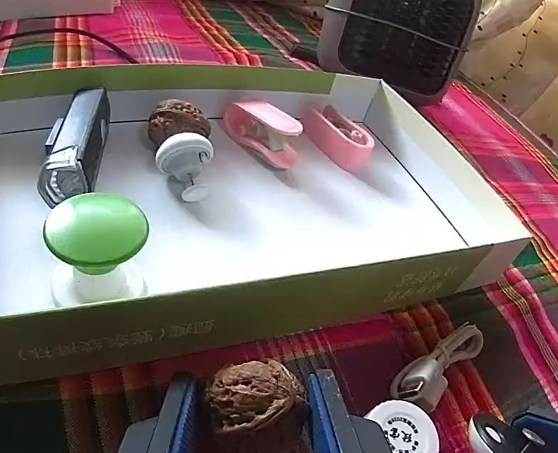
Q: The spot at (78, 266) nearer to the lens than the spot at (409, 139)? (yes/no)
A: Yes
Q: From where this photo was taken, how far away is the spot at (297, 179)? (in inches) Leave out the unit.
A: 9.0
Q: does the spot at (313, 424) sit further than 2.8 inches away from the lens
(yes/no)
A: Yes
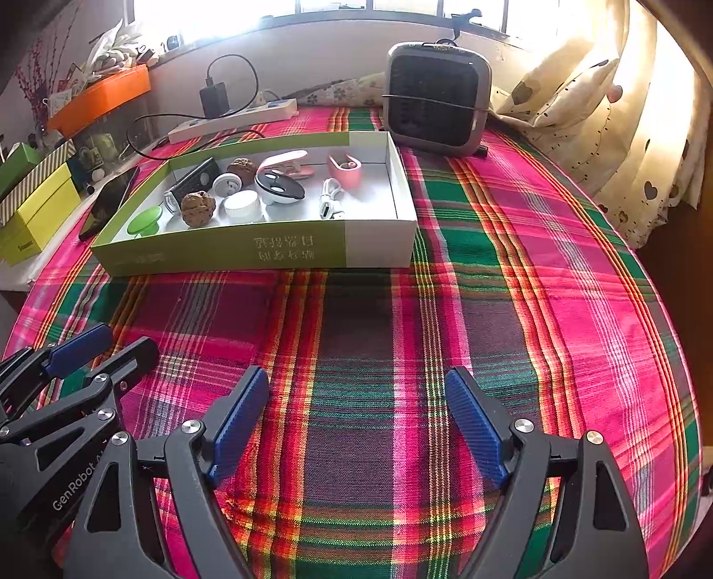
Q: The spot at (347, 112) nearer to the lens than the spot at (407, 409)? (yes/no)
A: No
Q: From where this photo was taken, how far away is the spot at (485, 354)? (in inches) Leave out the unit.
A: 5.0
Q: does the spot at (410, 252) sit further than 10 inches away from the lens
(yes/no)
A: No
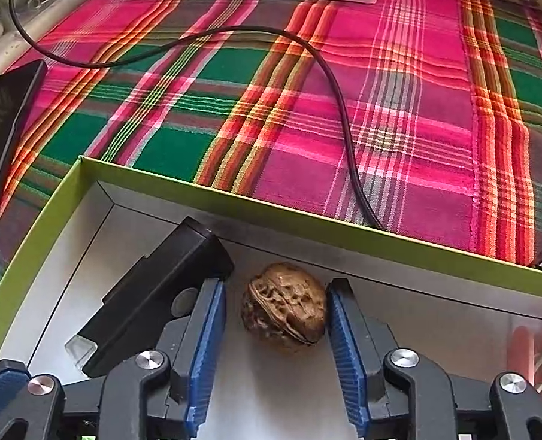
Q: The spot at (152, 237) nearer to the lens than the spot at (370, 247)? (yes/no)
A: No
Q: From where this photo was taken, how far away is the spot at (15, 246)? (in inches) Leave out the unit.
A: 6.4
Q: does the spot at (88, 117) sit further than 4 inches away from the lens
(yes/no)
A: Yes
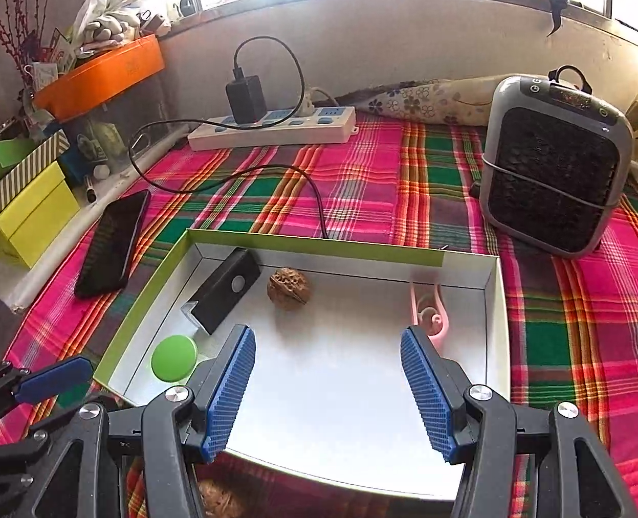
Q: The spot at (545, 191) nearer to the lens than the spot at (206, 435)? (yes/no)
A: No
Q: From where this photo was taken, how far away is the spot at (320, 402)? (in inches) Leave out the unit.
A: 6.8
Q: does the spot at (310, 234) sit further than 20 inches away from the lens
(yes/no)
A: No
